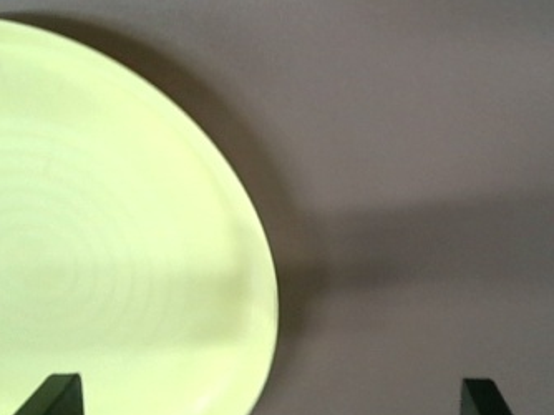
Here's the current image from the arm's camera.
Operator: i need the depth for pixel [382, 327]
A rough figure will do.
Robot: Approx. 23 centimeters
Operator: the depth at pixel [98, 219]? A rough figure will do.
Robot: Approx. 22 centimeters
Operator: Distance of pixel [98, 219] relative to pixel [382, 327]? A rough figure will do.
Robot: Approx. 11 centimeters
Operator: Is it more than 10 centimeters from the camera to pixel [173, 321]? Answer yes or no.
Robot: Yes
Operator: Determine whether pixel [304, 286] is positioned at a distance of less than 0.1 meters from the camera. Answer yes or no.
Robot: No
